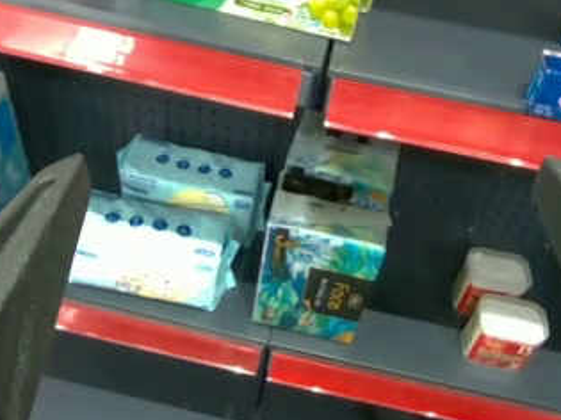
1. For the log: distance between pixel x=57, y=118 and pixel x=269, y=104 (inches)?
approx 19.6 in
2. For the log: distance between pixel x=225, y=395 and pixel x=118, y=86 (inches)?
approx 22.7 in
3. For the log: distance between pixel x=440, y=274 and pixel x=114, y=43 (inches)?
approx 23.2 in
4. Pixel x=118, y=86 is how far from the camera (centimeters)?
About 80.5 cm from the camera.
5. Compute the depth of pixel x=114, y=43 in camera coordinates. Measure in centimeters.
It's about 46.5 cm away.
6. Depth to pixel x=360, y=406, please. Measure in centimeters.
It's 103.6 cm away.
